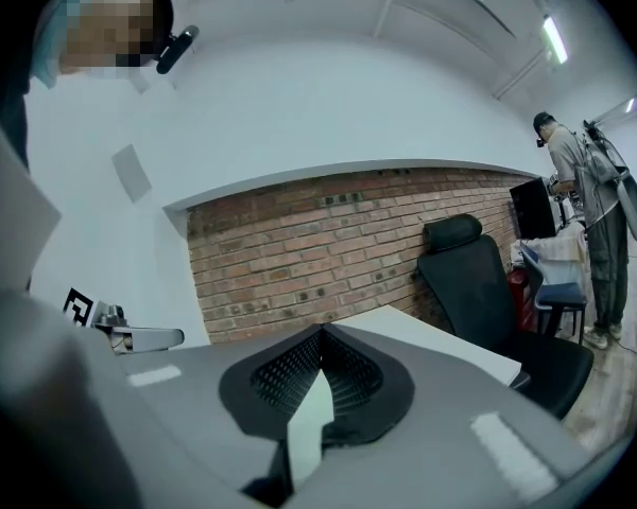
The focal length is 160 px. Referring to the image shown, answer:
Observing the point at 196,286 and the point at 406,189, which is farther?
the point at 406,189

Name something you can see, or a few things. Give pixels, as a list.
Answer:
- black office chair (480, 283)

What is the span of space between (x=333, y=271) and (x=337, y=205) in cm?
32.1

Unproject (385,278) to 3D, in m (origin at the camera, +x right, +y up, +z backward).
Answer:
(0.329, -0.119, -0.744)

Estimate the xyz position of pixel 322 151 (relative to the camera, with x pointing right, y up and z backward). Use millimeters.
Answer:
(14, 437, -600)

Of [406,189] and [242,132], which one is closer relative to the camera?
[242,132]

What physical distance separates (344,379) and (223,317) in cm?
77.7

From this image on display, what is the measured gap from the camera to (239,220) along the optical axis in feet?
2.306

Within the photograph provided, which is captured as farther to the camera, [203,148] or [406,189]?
[406,189]

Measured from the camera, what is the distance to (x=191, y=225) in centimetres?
67.9

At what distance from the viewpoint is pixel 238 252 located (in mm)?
694

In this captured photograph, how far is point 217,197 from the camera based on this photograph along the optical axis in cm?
64.1

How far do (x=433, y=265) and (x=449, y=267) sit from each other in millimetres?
84

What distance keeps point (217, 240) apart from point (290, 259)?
36.5 centimetres

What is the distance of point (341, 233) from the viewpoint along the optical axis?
74.1 cm

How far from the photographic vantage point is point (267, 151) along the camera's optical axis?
579 millimetres

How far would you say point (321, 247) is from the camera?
729mm

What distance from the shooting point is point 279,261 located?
708 millimetres
